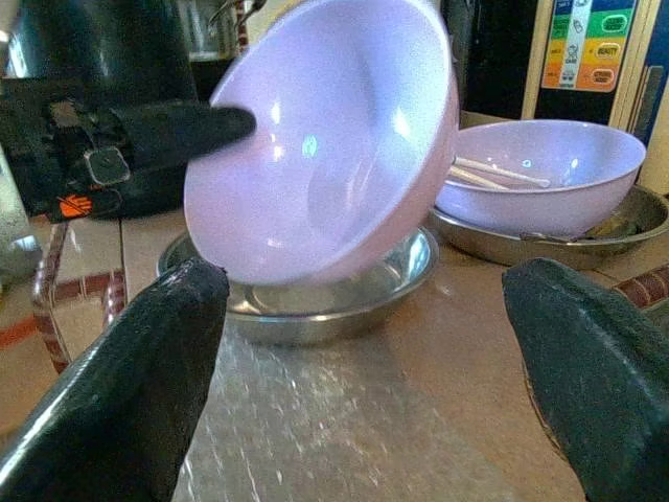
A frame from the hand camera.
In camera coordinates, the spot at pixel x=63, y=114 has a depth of 17.2 centimeters.
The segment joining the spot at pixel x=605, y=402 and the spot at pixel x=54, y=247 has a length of 40.3 centimeters.
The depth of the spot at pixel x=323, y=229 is 22.7 centimeters.
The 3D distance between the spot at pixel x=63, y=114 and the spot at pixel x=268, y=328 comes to 12.8 centimeters.
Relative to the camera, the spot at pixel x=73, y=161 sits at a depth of 17.3 centimeters.
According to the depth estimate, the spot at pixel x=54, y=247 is 35.3 centimeters from the camera.
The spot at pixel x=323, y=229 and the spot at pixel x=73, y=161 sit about 11.9 centimeters from each other.
